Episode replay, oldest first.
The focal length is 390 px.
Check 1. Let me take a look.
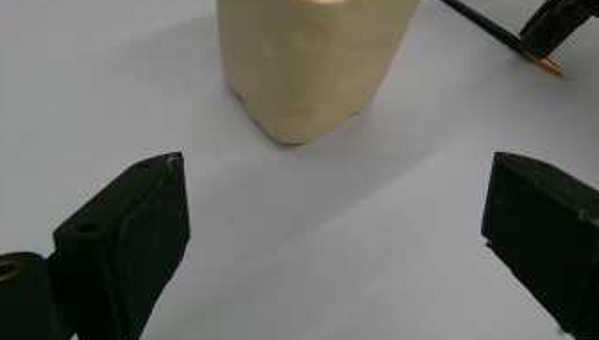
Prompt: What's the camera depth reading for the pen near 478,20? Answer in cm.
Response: 32.7

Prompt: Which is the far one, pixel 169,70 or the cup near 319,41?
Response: pixel 169,70

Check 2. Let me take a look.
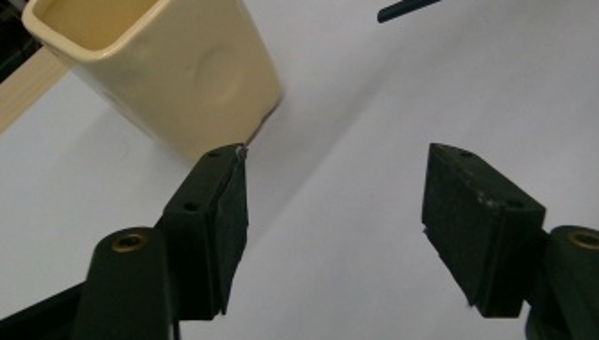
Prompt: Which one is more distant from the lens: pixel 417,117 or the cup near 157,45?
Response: pixel 417,117

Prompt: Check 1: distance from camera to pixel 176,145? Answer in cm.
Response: 23.8

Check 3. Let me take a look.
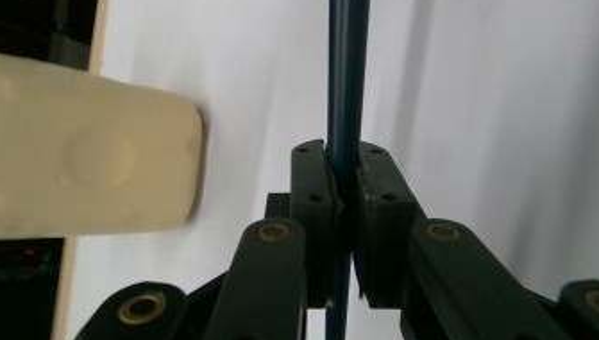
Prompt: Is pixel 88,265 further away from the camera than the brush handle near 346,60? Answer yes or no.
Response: yes

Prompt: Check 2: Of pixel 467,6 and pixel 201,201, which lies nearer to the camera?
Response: pixel 201,201

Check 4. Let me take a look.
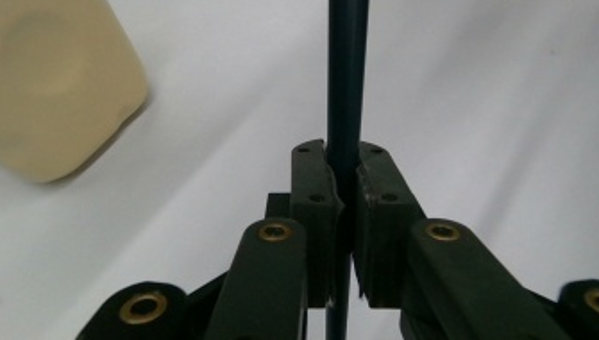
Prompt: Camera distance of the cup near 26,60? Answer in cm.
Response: 15.3

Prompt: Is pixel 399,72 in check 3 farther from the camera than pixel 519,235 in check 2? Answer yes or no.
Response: yes

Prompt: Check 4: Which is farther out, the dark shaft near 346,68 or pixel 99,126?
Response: pixel 99,126

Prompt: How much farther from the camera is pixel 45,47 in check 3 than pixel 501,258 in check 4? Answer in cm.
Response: 117.3

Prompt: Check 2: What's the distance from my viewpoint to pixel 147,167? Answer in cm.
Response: 27.7

